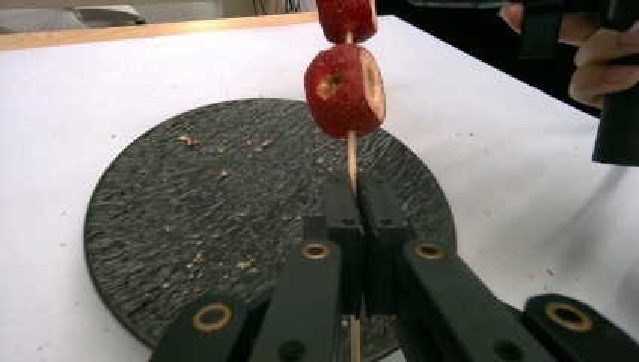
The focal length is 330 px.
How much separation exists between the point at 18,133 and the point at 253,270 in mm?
208

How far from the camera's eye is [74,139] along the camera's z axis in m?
0.236

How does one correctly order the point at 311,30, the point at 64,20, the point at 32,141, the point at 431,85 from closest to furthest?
the point at 32,141 < the point at 431,85 < the point at 311,30 < the point at 64,20

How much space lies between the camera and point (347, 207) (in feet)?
0.288

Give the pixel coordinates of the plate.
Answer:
(226,210)

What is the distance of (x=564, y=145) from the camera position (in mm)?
332

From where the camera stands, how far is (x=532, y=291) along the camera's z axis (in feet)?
0.651

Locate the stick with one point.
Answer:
(350, 160)

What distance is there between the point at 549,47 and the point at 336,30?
0.125 meters

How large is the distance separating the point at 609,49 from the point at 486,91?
0.884ft

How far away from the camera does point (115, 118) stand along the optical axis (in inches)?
10.23

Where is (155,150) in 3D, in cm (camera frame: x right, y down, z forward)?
(-10.7, -2.0, 21.2)

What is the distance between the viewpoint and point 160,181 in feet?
0.651

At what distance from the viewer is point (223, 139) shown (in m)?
0.239

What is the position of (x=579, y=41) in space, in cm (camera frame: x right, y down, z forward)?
(13.3, -7.2, 16.6)

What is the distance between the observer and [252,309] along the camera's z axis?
65 millimetres

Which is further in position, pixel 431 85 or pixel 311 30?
pixel 311 30

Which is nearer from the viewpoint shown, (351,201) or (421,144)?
(351,201)

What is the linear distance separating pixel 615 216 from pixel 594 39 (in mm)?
181
